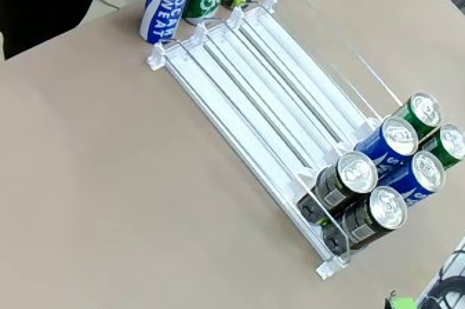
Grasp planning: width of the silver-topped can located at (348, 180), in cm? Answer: 4.9 centimetres
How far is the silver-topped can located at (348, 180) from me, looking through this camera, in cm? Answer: 54.0 centimetres
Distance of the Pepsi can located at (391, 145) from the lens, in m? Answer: 0.555 metres
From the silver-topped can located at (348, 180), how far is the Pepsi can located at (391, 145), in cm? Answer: 7.2 centimetres
